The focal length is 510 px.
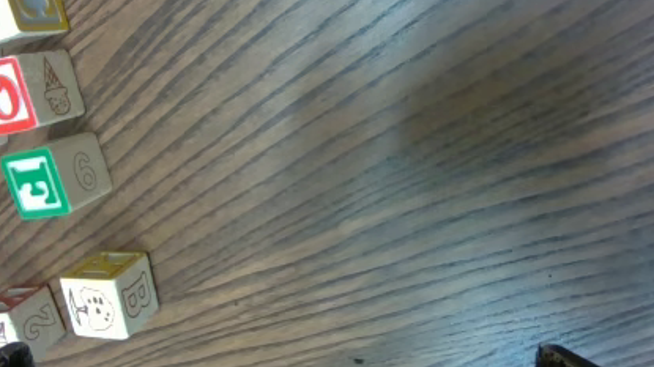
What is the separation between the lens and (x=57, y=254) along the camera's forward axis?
0.256 meters

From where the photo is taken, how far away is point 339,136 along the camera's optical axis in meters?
0.200

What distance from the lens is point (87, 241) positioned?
0.248 metres

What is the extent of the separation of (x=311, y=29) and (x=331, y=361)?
0.479ft

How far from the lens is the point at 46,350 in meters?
0.281

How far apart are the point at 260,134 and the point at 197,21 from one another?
5.1 cm

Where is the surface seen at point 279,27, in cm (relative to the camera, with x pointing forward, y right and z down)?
(19.2, -1.8, -5.9)

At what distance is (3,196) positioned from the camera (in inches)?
9.96

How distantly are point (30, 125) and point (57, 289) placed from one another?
0.352 feet

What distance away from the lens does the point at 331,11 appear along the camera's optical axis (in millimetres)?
186

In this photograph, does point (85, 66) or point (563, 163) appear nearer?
point (563, 163)

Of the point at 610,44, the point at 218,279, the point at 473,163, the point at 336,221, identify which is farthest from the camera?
the point at 218,279

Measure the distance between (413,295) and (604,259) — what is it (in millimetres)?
70

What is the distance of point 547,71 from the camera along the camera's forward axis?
0.579 ft

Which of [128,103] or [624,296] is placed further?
[128,103]

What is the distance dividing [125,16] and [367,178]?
120 millimetres

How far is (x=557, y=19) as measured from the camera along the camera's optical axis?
0.171m

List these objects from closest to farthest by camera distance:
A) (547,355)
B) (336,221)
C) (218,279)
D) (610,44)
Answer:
(547,355)
(610,44)
(336,221)
(218,279)

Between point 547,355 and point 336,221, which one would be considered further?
point 336,221

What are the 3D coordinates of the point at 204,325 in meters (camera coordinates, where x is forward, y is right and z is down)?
(0.246, -0.061, 0.070)

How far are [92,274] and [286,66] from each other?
0.127 meters

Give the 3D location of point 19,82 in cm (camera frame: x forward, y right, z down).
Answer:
(19.3, -12.3, -4.0)

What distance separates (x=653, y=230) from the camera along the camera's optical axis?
0.184 meters
